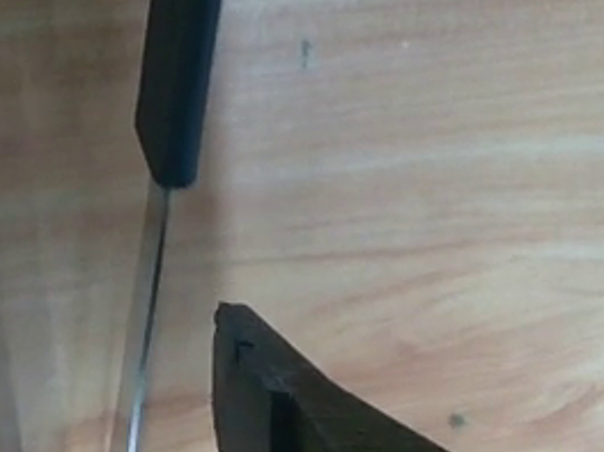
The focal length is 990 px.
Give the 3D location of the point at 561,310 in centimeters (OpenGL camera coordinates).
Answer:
(4.4, -1.5, -18.8)

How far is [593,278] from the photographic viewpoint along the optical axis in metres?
0.19

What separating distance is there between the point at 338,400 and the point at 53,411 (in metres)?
0.07

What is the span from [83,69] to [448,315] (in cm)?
7.9

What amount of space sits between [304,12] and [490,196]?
0.05 metres

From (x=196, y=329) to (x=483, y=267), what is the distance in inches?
1.97

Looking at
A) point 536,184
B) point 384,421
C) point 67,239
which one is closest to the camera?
point 384,421

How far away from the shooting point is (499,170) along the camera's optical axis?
16.9cm

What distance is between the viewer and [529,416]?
0.652 ft

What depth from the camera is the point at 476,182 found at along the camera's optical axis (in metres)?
0.17

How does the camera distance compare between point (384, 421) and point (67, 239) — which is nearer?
point (384, 421)

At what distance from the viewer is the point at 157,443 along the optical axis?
177mm

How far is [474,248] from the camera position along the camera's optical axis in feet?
0.57

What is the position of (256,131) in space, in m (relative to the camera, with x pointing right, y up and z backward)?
(-0.007, 0.014, -0.152)

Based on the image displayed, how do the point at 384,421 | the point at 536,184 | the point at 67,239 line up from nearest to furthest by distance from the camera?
the point at 384,421 → the point at 67,239 → the point at 536,184

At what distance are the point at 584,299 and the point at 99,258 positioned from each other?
8.7 cm

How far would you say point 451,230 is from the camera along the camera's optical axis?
0.564 ft

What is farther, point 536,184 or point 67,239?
point 536,184

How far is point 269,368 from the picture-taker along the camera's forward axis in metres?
0.12

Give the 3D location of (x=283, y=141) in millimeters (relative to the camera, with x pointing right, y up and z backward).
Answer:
(-3, 13, -155)

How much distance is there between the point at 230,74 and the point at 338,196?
2.8 centimetres

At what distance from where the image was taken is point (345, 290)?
0.564ft
